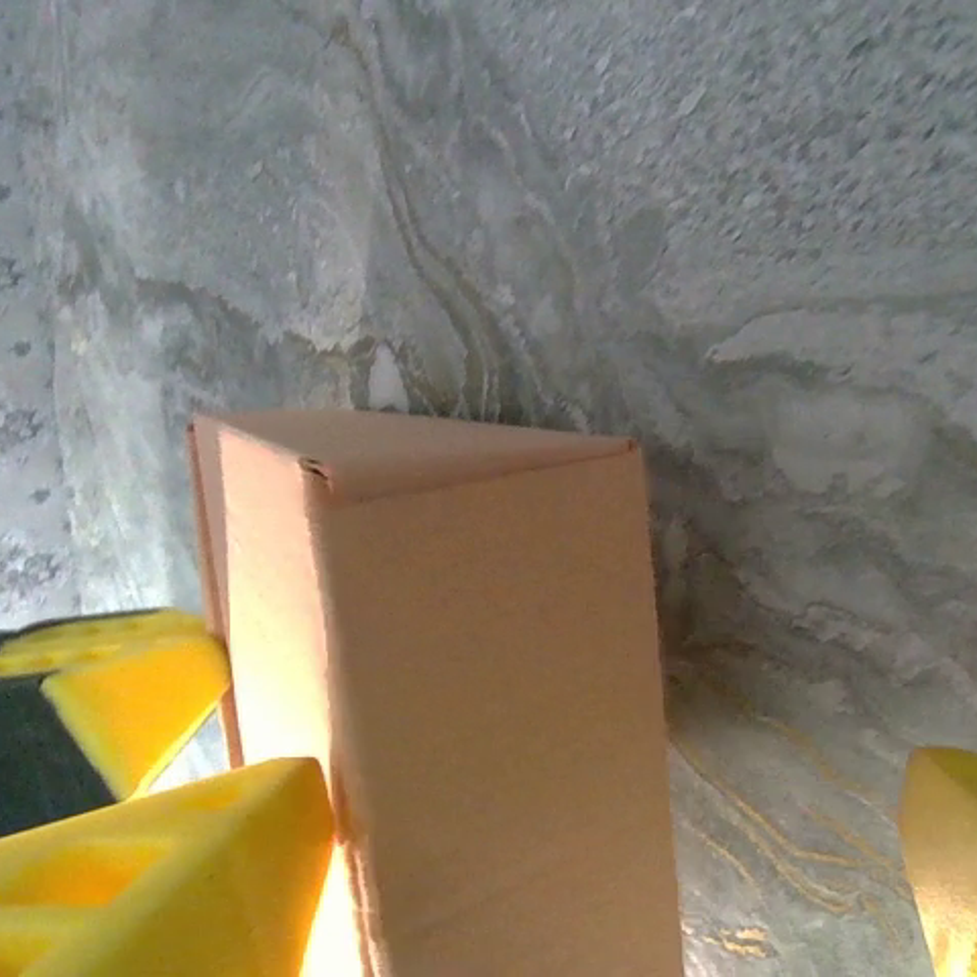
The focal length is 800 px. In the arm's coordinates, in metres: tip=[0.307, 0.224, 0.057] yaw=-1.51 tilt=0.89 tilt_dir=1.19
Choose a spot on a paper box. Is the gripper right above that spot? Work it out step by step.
Paper box: at (430, 589)
Where the gripper would land: (818, 699)
Error right in the picture: about -0.011 m
Error up in the picture: about 0.025 m
Picture right, in the arm's axes = (cos(yaw), sin(yaw)) = (cos(-1.51), sin(-1.51)) = (0.061, -0.998)
Picture up, in the arm's axes = (-sin(yaw), cos(yaw)) = (0.998, 0.061)
Move = error right * picture right + error up * picture up = -0.011 * (0.061, -0.998) + 0.025 * (0.998, 0.061) = (0.024, 0.013) m
New position = tip + move = (0.307, 0.224) + (0.024, 0.013) = (0.331, 0.237) m
Length of the move = sqrt(0.024^2 + 0.013^2) = 0.027 m
Lined up (within 0.02 m)? 0.027 >= 0.02, so no
